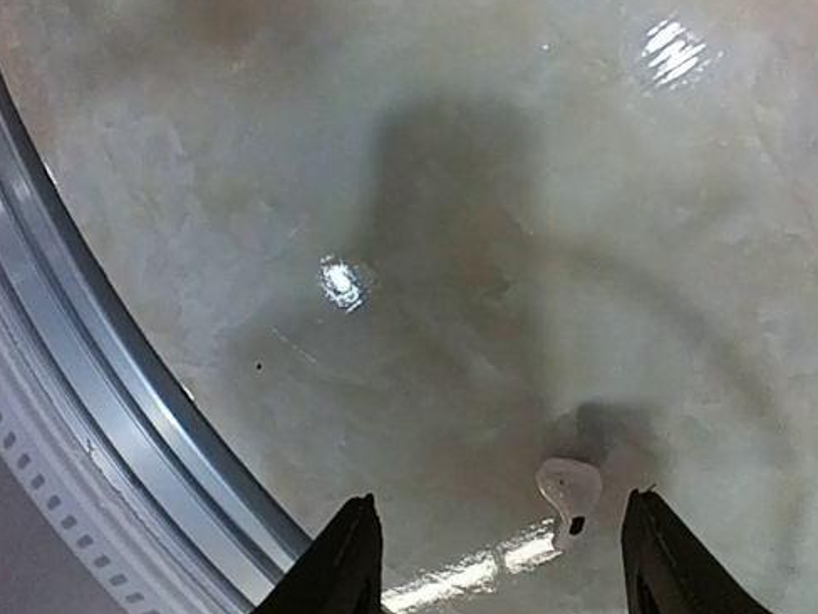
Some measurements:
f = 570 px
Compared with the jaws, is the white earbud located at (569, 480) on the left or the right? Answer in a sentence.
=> With respect to the fingers, the white earbud located at (569, 480) is located on the right.
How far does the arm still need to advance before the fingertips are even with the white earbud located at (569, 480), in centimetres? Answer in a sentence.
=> In the pointing direction, the distance still to close between the jaws and the white earbud located at (569, 480) is 3.6 cm.
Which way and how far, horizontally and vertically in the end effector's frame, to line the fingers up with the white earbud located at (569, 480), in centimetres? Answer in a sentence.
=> To center the white earbud located at (569, 480) on the tool axis, the gripper moves 1.8 cm to the right and 3.1 cm down.
